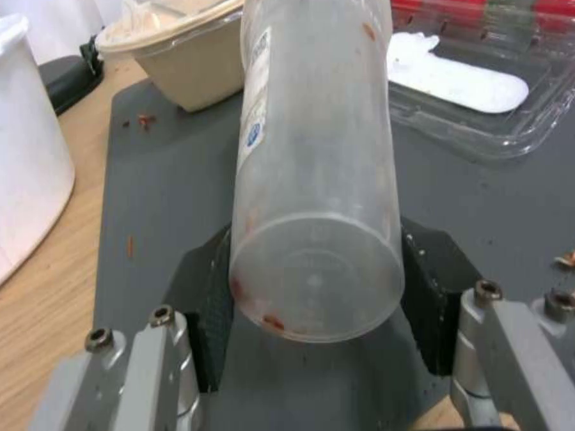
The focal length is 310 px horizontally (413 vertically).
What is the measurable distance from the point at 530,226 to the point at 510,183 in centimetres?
2.3

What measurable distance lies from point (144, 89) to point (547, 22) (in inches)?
15.09

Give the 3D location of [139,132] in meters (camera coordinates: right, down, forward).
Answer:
(-0.142, -0.059, 0.295)

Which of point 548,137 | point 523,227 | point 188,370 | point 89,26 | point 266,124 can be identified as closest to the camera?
point 188,370

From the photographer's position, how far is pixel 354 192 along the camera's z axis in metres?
0.090

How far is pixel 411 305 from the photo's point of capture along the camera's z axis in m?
0.099

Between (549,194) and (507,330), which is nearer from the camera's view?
(507,330)

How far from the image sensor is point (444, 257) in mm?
92

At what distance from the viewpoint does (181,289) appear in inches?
3.53

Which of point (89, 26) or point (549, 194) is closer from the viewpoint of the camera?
point (549, 194)

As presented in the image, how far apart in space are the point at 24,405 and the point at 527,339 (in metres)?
0.193

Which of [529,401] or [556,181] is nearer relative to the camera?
[529,401]

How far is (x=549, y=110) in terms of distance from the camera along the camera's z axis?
173 millimetres

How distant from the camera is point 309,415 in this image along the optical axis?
11.0 centimetres

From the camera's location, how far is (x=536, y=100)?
0.183 meters

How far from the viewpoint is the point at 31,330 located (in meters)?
0.170

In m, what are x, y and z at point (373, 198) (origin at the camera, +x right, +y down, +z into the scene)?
(0.025, -0.004, 0.093)

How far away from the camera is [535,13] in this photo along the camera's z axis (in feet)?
0.717

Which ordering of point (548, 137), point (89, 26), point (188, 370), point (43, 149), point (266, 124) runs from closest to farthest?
point (188, 370) < point (266, 124) < point (548, 137) < point (43, 149) < point (89, 26)

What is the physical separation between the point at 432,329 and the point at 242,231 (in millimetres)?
58

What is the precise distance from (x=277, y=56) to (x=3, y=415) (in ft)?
0.565

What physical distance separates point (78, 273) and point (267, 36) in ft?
0.530

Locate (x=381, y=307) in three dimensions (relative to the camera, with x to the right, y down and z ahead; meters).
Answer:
(0.030, 0.022, 0.100)
